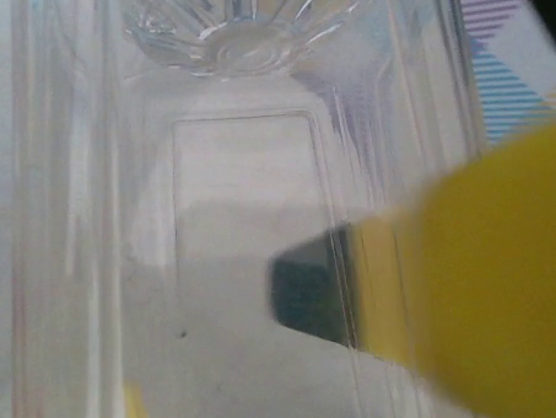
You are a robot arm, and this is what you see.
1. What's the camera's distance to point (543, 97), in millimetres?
532 millimetres
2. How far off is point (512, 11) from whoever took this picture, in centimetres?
51.8 centimetres
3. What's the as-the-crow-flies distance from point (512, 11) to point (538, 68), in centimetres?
6.7 centimetres
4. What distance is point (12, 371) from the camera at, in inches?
11.5 inches
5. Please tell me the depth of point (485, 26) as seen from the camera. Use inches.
21.2 inches
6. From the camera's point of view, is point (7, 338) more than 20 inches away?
no
